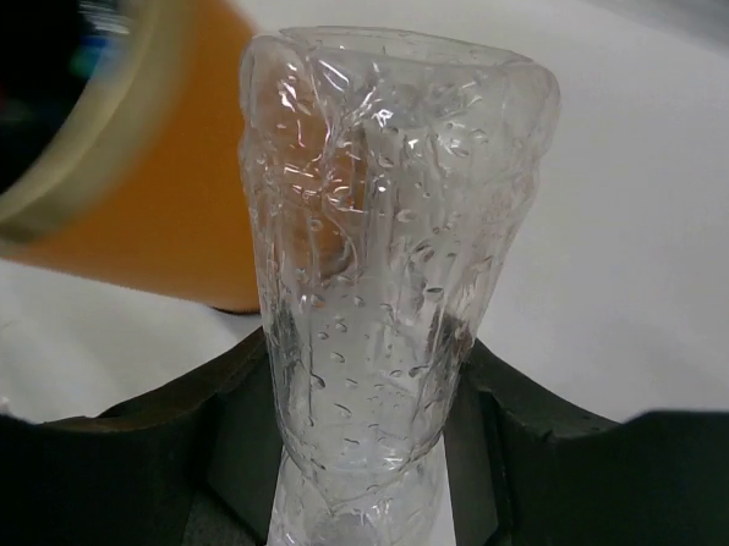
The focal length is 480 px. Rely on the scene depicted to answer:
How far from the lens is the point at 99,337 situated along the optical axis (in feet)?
1.759

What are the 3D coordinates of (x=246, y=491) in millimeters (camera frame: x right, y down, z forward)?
(-23, 43, 95)

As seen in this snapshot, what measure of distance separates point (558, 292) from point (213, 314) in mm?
324

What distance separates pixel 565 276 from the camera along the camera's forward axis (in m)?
0.369

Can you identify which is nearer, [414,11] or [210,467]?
[210,467]

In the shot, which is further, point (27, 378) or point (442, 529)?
point (27, 378)

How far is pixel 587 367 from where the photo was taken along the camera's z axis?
0.351 metres

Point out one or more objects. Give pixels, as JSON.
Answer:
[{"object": "clear plastic bottle", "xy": [387, 279]}]

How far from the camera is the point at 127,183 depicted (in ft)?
0.803

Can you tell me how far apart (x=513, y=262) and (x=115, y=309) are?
0.424 meters

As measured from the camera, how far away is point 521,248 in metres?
0.385

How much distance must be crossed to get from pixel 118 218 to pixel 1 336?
0.471 m

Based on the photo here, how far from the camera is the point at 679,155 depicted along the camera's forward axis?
1.160 ft

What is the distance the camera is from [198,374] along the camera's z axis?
9.7 centimetres

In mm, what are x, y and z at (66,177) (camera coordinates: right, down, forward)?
(-137, -44, 223)

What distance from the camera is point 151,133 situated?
0.237 meters

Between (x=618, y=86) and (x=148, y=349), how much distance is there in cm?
50.9
